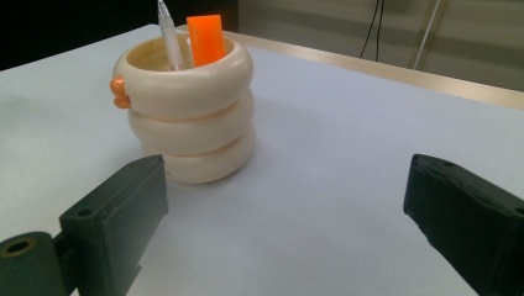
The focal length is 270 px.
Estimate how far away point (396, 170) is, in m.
0.232
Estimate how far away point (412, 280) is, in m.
0.162
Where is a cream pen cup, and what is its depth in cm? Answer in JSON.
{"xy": [189, 105], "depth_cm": 17.2}
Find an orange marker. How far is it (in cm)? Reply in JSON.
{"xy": [208, 46], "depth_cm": 19.1}
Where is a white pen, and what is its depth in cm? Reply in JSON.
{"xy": [166, 24], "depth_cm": 21.1}
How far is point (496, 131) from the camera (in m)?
0.270
